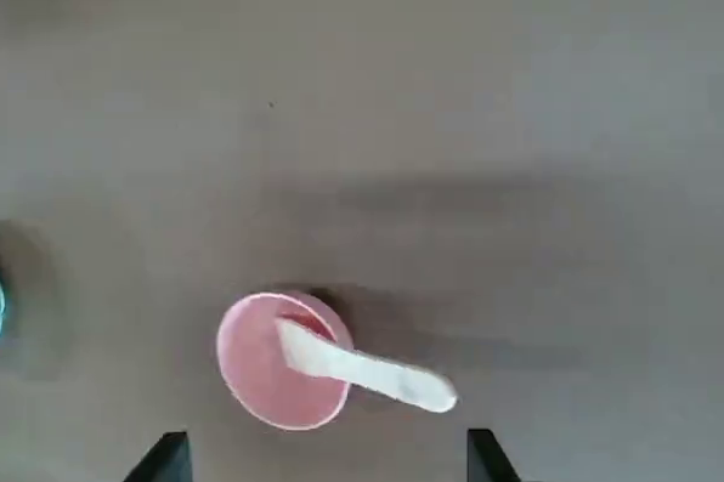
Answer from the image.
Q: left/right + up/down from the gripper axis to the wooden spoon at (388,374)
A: 2.7 centimeters to the right, 3.3 centimeters down
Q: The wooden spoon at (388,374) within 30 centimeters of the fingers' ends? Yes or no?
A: yes
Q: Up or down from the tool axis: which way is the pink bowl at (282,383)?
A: down
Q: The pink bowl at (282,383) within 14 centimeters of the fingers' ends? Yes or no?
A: no
